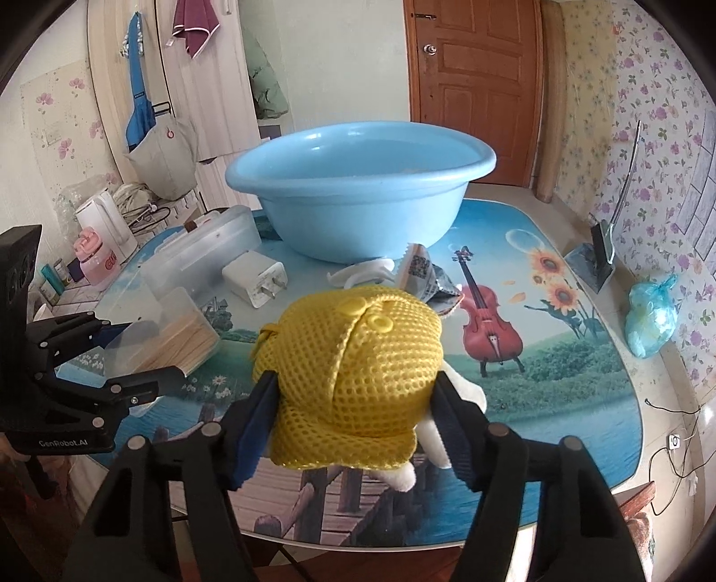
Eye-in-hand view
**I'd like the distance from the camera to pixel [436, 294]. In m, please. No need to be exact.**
0.17 meters.

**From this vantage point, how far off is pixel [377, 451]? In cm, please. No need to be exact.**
9 centimeters.

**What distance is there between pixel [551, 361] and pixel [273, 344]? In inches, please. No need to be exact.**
7 inches.

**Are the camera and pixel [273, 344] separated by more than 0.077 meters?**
Yes.

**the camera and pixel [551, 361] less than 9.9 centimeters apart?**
No.

